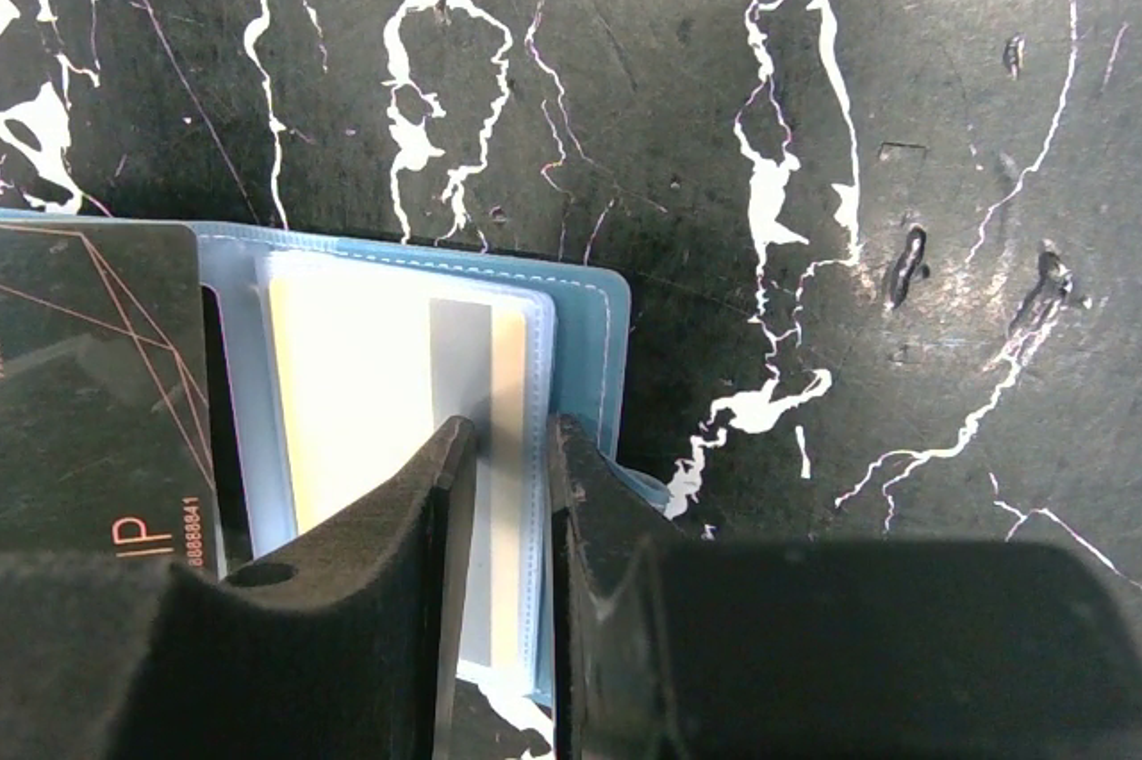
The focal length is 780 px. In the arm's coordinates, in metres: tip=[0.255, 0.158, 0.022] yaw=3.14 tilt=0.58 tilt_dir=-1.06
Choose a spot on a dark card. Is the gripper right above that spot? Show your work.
Dark card: pixel (13, 330)
Spot straight below the gripper: (510, 425)
Offset right in the picture ≈ -0.071 m
Offset up in the picture ≈ 0.027 m
Picture right, in the arm's axes = (cos(yaw), sin(yaw)) = (cos(3.14), sin(3.14)) = (-1.000, 0.002)
Picture up, in the arm's axes = (-sin(yaw), cos(yaw)) = (-0.002, -1.000)
Move = offset right × picture right + offset up × picture up = -0.071 × (-1.000, 0.002) + 0.027 × (-0.002, -1.000) = (0.071, -0.027) m
New position = tip + move = (0.255, 0.158) + (0.071, -0.027) = (0.326, 0.131) m
Length of the move = √(0.071² + (-0.027)²) = 0.076 m
Lined up (within 0.02 m)? 0.076 ≥ 0.02, so no
